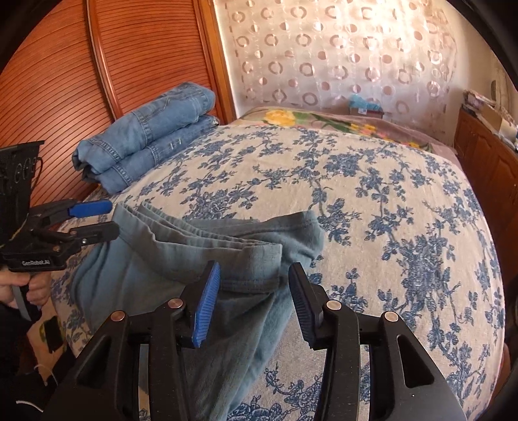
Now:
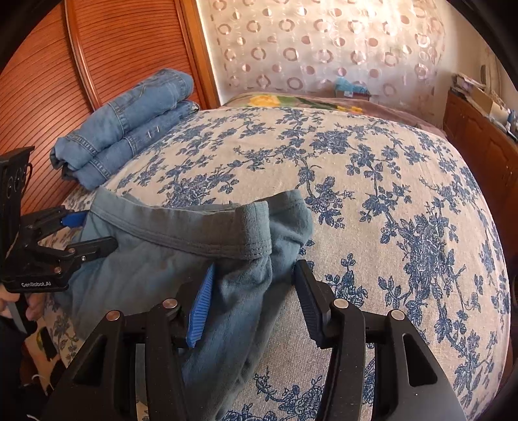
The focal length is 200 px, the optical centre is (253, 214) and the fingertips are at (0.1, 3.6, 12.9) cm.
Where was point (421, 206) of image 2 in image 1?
[422, 227]
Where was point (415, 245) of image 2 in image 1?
[413, 262]
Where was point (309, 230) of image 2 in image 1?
[319, 246]
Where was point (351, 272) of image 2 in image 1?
[354, 284]
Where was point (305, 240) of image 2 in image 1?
[316, 255]
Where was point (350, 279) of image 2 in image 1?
[353, 290]
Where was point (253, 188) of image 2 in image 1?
[270, 205]
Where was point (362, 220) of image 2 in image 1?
[366, 239]
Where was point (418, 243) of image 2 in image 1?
[416, 260]
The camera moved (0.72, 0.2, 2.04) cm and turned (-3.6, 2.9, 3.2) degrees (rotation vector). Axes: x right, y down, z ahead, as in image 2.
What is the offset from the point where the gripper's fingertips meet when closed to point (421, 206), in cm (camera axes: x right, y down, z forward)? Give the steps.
In image 1: (422, 227)
Lens distortion: too large to triangulate
Estimated depth ~ 13.9 cm
Right of the camera ~ 15.9 cm
Down from the camera ~ -0.7 cm
Offset = (right, down, depth) - fingertips = (15.9, -0.7, 13.9) - (0.1, 3.6, 12.9) = (15.8, -4.3, 1.0) cm
If I closed now, would that point be between the fingertips? no
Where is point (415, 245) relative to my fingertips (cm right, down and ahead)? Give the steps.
In image 1: (413, 262)
Lens distortion: too large to triangulate
Estimated depth ~ 11.8 cm
Right of the camera ~ 12.8 cm
Down from the camera ~ 2.5 cm
Offset = (right, down, depth) - fingertips = (12.8, 2.5, 11.8) - (0.1, 3.6, 12.9) = (12.7, -1.1, -1.1) cm
If I closed now, would that point be between the fingertips? no
